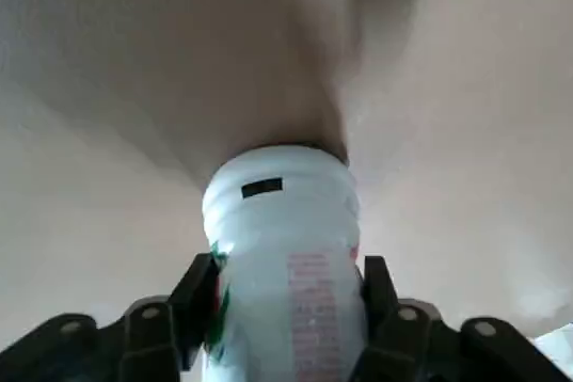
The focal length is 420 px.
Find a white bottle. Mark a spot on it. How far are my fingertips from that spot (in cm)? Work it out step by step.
Where the fingertips would meet: at (292, 272), depth ≈ 15.6 cm
White bottle: at (281, 206), depth ≈ 13.7 cm
Ahead = object depth − fingertip depth = 13.7 − 15.6 = -1.9 cm
Right of the fingertips ≈ -0.3 cm
Down from the fingertips ≈ -2.8 cm
Total distance = √(ahead² + right² + down²) = √((-1.9)² + (-0.3)² + (-2.8)²) = 3.4 cm
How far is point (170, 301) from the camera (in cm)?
11.3
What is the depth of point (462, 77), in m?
0.137
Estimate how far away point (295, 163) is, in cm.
14.6
